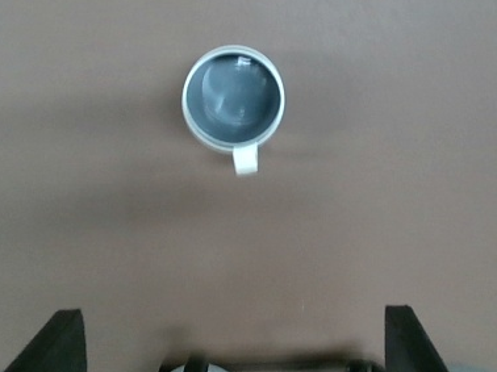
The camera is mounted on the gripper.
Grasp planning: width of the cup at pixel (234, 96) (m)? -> 0.09 m.
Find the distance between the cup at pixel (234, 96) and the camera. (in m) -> 0.49 m.
